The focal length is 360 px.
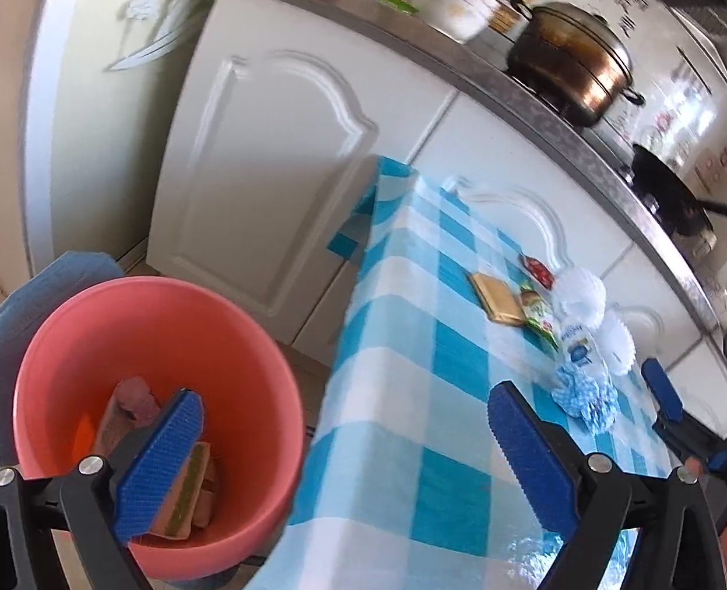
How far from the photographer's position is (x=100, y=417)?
0.929 feet

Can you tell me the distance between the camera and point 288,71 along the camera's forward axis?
448 mm

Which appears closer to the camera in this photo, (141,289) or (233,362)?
(141,289)

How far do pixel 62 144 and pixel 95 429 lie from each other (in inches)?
16.69

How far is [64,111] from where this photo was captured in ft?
1.077

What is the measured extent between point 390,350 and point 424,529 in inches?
4.36

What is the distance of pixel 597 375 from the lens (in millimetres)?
307

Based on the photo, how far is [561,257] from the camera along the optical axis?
0.555 meters

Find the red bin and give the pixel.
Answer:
(158, 409)

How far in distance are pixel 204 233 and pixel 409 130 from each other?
433mm

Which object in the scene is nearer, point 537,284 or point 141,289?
point 141,289

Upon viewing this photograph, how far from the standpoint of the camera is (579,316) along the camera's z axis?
410 mm

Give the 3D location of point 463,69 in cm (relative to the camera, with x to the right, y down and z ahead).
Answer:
(13.7, -29.9, 39.5)

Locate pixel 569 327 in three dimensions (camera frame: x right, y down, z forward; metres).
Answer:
(0.242, 0.039, 0.368)

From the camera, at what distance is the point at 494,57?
77.8cm

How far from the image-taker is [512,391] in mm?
101

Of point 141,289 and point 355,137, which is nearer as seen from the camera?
point 141,289

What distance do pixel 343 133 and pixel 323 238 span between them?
0.623ft
